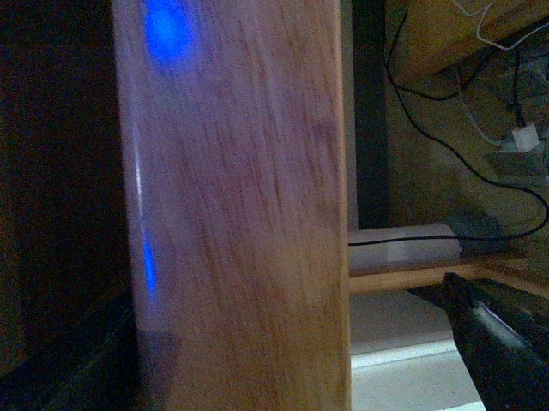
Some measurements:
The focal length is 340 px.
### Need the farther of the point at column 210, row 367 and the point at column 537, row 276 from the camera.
point at column 537, row 276

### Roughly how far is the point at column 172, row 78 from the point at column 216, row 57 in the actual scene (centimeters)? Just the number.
1.0

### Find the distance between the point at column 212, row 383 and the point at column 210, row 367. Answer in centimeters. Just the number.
0.4

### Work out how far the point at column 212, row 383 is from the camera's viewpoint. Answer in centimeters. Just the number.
7.4

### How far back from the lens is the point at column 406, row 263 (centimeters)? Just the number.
67.1

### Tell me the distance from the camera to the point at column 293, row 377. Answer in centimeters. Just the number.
7.6

